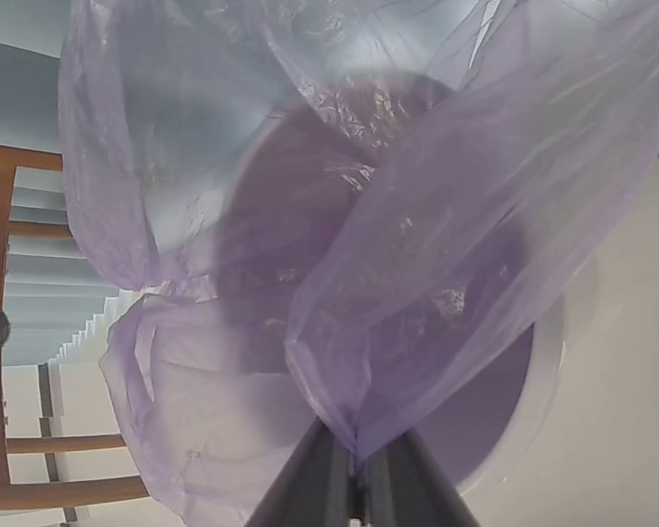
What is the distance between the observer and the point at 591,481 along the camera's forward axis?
0.287 metres

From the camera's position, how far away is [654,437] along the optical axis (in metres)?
0.254

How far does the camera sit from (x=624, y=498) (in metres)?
0.264

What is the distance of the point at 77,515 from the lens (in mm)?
2539

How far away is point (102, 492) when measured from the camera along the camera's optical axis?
39.1 cm

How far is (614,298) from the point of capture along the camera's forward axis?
29.1cm

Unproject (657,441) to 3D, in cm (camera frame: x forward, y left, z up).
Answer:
(25.2, -26.3, -15.7)

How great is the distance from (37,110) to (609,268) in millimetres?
593

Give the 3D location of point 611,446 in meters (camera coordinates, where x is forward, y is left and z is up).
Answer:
(0.279, -0.234, -0.165)

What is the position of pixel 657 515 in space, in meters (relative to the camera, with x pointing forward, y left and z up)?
(0.241, -0.265, -0.225)

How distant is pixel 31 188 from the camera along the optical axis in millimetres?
589

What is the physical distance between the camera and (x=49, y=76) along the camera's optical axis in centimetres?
35.6

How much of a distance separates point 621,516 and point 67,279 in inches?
42.15

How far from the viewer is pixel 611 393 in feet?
0.937
